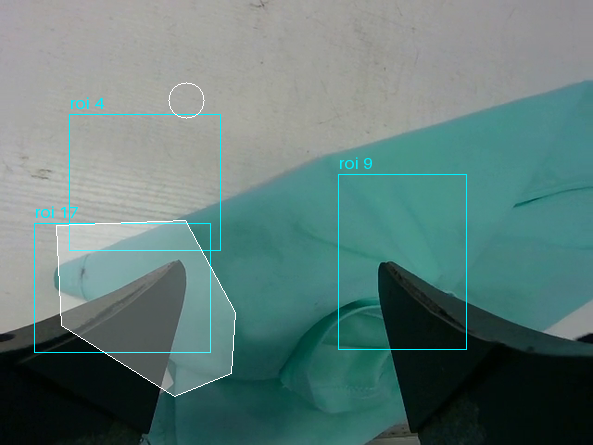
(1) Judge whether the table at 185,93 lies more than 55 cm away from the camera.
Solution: no
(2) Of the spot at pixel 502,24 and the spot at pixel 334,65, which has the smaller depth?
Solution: the spot at pixel 334,65
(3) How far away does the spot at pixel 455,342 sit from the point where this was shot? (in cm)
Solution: approximately 8.0 cm
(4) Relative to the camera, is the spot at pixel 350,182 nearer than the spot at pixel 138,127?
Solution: no
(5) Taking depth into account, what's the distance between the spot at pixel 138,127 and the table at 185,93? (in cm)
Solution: approximately 3.9 cm
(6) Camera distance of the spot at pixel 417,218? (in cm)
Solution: approximately 27.8 cm
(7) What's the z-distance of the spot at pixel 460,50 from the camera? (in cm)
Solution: approximately 33.3 cm
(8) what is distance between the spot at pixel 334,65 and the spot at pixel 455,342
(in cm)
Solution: approximately 25.2 cm
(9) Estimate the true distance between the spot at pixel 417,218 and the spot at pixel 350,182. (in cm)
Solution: approximately 6.2 cm
